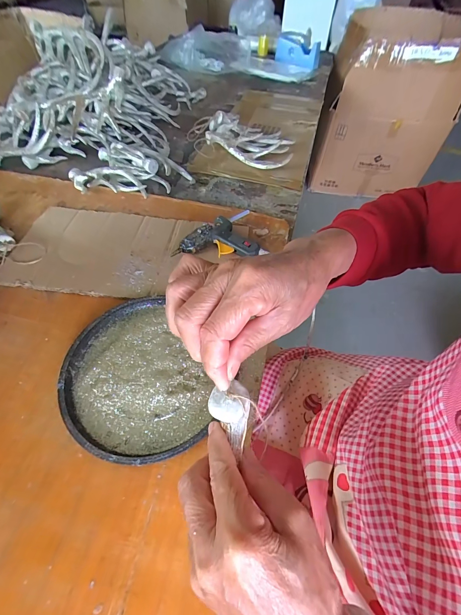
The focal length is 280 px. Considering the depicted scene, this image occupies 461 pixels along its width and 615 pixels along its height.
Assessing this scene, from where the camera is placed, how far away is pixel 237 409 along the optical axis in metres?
0.199

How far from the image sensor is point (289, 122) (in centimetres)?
94.7

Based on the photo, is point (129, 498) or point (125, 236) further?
point (125, 236)

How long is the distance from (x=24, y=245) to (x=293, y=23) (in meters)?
1.597

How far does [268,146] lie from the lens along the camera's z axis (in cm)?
78.5

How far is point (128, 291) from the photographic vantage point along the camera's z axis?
0.468 meters

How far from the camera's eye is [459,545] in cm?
18.1

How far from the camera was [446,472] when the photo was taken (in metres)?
0.211

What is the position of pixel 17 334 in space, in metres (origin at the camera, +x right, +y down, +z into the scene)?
(-0.326, 0.041, 0.430)

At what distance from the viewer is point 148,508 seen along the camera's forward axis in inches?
11.97

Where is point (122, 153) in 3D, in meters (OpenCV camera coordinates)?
(-0.251, -0.360, 0.655)

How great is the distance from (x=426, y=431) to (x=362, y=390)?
188 millimetres

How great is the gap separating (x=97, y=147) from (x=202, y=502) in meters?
0.848

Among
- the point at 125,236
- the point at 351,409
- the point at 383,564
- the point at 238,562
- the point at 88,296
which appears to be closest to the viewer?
the point at 238,562

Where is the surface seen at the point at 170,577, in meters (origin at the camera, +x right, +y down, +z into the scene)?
(-0.058, 0.261, 0.272)

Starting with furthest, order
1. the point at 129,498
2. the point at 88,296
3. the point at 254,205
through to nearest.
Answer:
1. the point at 254,205
2. the point at 88,296
3. the point at 129,498

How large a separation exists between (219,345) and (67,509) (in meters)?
0.283

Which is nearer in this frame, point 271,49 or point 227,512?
point 227,512

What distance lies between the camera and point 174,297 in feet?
0.649

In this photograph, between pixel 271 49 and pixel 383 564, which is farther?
pixel 271 49

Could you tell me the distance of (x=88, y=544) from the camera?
28.4 cm

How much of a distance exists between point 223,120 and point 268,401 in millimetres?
748

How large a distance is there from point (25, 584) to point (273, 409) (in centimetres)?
35.5
